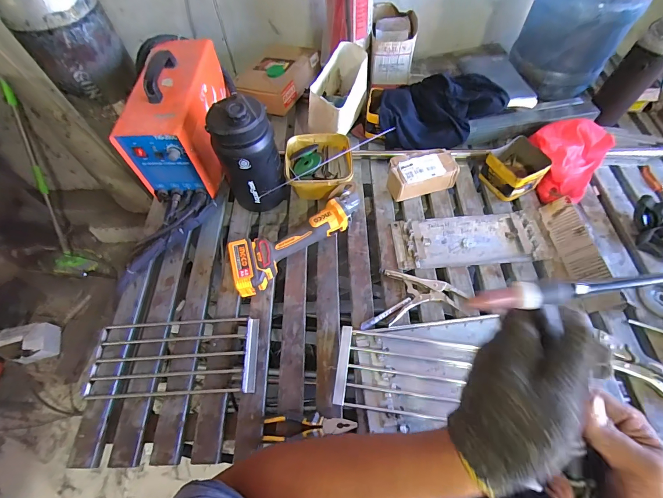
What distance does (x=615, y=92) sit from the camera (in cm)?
89.2

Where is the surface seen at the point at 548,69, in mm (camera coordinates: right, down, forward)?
(636, -527, 956)

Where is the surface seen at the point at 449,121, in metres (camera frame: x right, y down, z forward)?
(0.329, -0.355, 0.906)

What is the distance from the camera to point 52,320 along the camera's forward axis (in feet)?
4.781

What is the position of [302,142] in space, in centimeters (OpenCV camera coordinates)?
(-7.9, -28.7, 87.4)

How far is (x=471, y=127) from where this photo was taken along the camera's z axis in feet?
3.040

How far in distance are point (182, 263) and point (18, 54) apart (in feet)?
2.801

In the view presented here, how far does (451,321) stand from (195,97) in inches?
30.35

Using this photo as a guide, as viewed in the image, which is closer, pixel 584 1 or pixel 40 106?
pixel 584 1

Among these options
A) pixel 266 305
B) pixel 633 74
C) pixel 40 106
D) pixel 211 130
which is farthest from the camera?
pixel 40 106

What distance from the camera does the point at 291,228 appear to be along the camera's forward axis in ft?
2.762

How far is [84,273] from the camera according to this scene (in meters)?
1.584

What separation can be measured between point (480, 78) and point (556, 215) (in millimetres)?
419

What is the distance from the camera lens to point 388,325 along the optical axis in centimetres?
69.4

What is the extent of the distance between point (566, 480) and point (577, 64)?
3.594 feet

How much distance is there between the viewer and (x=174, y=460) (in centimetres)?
59.3

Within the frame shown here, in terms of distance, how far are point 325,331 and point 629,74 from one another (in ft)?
3.339

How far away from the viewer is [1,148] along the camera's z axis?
53.88 inches

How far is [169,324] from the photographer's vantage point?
73.2cm

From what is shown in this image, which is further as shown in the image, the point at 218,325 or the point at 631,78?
the point at 631,78

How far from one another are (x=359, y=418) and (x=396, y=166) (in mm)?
581

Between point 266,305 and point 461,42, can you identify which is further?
point 461,42

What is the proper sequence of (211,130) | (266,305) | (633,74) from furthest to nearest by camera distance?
(633,74) → (266,305) → (211,130)
